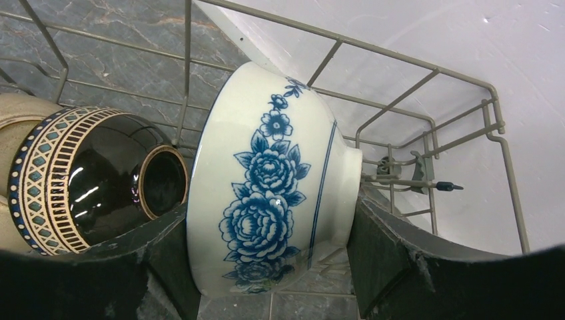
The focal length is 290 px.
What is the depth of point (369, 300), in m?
0.100
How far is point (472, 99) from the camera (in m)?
0.266
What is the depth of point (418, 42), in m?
0.267
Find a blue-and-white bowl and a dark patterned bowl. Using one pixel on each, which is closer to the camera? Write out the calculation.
Blue-and-white bowl: at (277, 169), depth ≈ 10.1 cm
Dark patterned bowl: at (98, 175), depth ≈ 16.3 cm
Compare the depths: 10.1 < 16.3
Closer to the camera: blue-and-white bowl
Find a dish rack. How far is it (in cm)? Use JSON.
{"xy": [385, 180], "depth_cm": 34.8}
